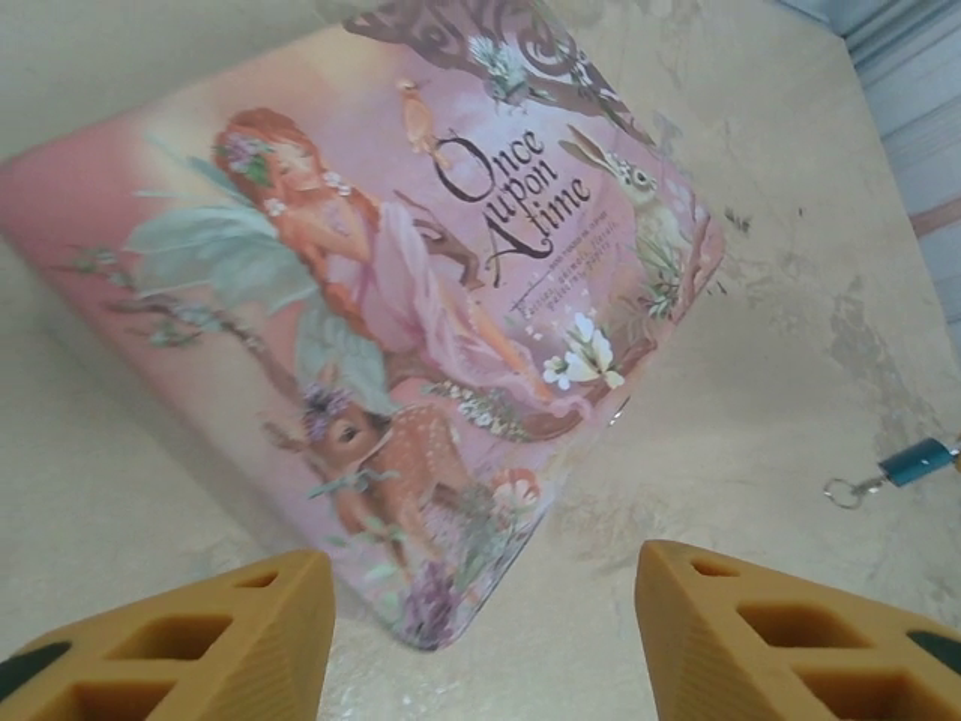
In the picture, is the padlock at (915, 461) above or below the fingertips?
above

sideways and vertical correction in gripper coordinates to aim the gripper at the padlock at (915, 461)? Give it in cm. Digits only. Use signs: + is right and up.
[18.8, -7.8]

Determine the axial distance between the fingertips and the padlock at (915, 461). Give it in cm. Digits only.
13.6

